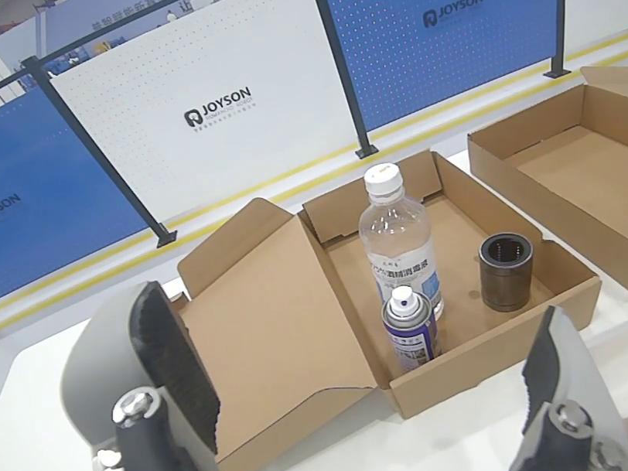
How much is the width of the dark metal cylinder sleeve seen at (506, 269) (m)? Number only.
0.048
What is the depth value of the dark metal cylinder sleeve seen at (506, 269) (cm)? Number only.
35.0
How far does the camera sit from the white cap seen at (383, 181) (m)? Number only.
0.298
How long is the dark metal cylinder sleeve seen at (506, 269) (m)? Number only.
0.083
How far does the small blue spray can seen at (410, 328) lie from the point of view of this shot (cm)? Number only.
30.4
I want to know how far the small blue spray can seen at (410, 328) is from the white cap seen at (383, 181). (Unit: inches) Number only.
4.8
